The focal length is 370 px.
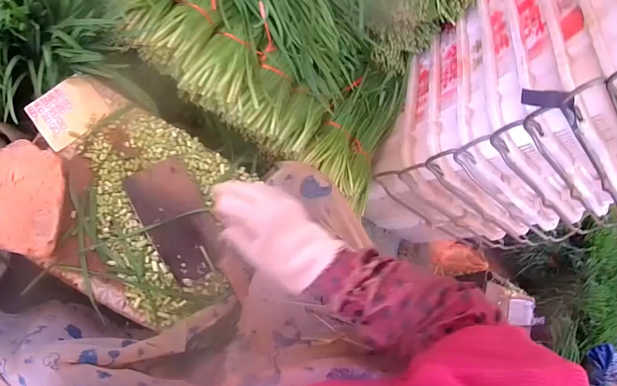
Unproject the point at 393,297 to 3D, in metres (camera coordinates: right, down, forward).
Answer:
(0.095, 0.114, 0.387)

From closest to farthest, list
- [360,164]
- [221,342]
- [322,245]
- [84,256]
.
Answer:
[322,245], [84,256], [221,342], [360,164]

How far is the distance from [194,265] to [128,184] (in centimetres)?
16.6

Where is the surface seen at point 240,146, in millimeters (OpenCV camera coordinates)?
(-140, -94, 749)

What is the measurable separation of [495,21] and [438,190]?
1.278 ft

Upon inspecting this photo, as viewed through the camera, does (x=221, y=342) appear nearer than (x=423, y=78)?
Yes

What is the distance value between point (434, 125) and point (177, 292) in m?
0.580

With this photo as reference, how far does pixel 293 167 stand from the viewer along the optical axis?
0.564 meters

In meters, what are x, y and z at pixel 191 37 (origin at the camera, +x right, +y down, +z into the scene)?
(-0.201, -0.274, 0.588)

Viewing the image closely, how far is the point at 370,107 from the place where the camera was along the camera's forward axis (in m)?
0.866

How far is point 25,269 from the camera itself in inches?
21.81

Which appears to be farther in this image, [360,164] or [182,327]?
[360,164]

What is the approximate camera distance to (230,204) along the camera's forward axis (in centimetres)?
41.5

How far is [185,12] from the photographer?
1.876 feet

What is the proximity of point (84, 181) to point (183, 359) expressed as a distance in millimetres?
319

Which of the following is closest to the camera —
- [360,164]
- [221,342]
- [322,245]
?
[322,245]

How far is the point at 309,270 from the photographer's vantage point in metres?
0.405

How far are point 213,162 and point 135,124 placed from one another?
0.147m

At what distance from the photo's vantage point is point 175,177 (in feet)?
1.881

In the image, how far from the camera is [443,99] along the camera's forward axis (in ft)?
2.510

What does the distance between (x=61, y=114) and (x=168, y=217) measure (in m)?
0.248

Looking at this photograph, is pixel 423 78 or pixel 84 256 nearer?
pixel 84 256

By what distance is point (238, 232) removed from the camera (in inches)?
16.42
